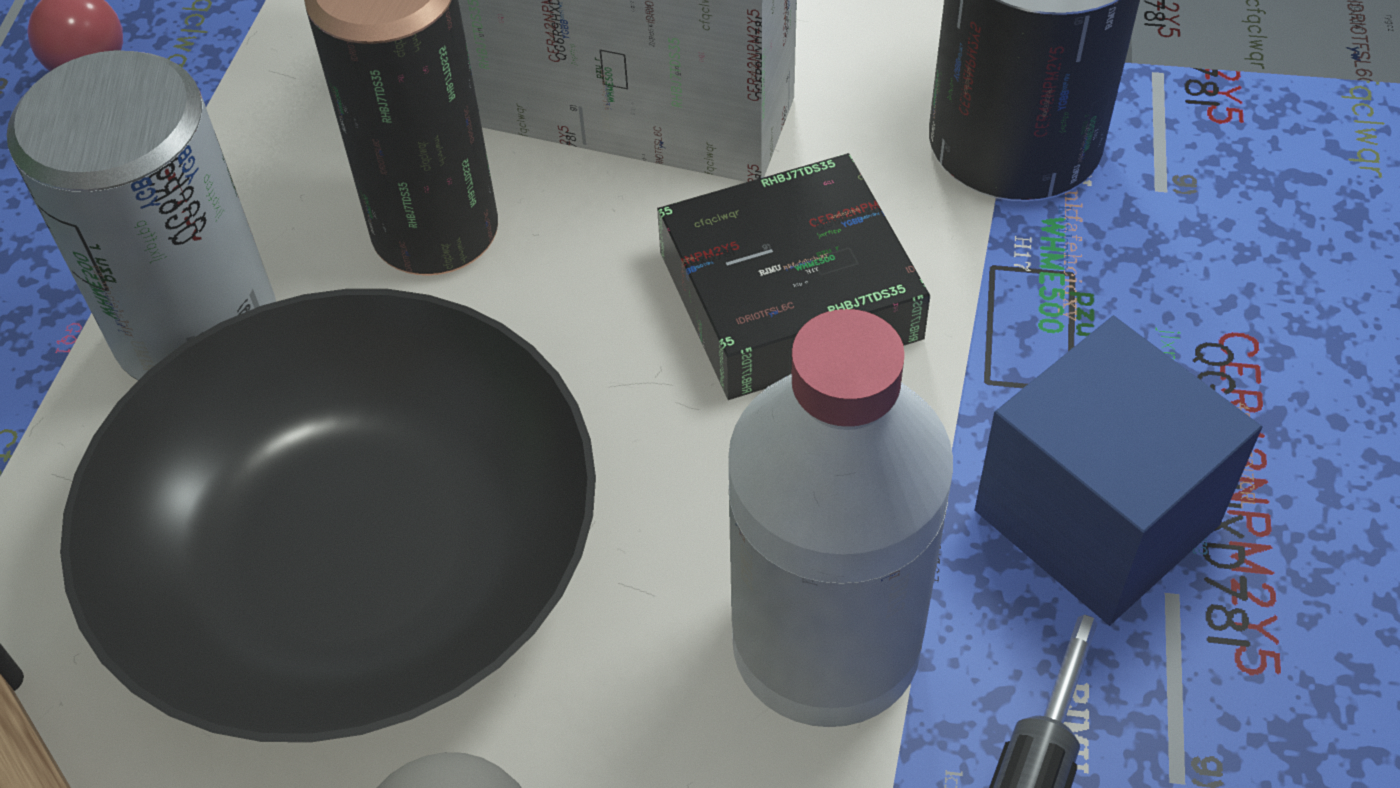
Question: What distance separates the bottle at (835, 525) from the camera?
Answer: approximately 47.0 cm

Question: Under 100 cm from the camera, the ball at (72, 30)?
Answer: yes

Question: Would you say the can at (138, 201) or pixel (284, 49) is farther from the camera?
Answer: pixel (284, 49)

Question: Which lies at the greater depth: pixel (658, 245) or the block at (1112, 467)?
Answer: pixel (658, 245)

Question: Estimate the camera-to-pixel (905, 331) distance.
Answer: approximately 65.1 cm

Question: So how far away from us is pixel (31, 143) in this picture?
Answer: approximately 56.6 cm

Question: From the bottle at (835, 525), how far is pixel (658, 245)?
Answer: approximately 25.0 cm

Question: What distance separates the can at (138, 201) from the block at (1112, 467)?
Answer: approximately 33.7 cm

